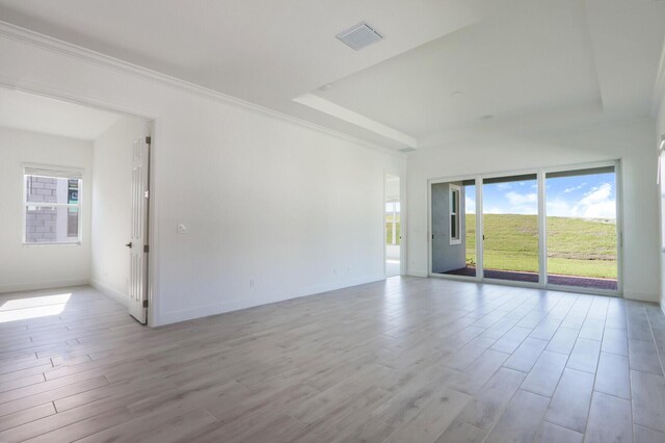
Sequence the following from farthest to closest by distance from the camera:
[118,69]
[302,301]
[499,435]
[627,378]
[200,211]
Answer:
1. [302,301]
2. [200,211]
3. [118,69]
4. [627,378]
5. [499,435]

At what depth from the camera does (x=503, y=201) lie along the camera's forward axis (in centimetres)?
680

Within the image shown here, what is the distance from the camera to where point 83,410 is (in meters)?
2.12

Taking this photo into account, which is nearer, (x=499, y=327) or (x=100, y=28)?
(x=100, y=28)

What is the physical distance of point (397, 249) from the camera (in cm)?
1204

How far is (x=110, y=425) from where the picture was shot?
195cm

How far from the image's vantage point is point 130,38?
3.20m

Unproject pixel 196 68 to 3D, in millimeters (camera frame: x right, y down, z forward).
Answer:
(-1574, -1779, 3771)

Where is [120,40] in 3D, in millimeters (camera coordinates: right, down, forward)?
(-2096, -1788, 3205)

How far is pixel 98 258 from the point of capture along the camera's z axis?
652 cm

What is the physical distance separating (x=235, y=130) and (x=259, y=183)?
0.84 meters

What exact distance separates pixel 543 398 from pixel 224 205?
13.2ft

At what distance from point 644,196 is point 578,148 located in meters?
1.26

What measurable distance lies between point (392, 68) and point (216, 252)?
11.0 ft

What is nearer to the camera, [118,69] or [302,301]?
[118,69]

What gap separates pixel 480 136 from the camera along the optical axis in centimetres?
677

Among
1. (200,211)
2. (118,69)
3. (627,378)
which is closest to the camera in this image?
(627,378)

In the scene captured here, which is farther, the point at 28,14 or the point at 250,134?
the point at 250,134

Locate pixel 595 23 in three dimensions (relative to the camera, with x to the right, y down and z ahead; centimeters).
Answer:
(230, -173, 284)

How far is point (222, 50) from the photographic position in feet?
11.2

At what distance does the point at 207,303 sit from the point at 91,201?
4.66 metres

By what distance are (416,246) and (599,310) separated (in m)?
3.82

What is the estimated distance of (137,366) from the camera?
2.80 m
